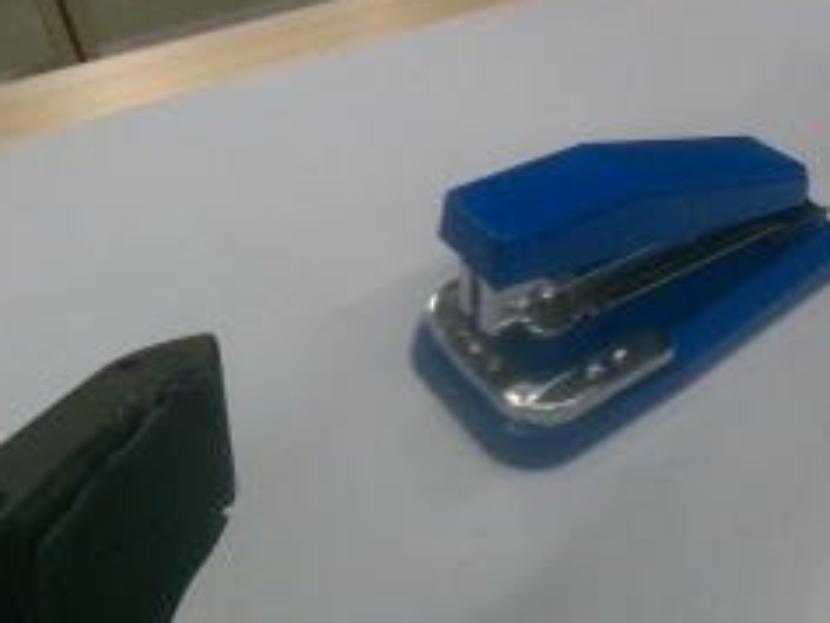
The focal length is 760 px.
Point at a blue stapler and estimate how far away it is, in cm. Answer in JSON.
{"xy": [642, 246], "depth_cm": 18.2}
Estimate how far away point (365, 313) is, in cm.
21.9
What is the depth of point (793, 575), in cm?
16.3
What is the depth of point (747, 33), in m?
0.360
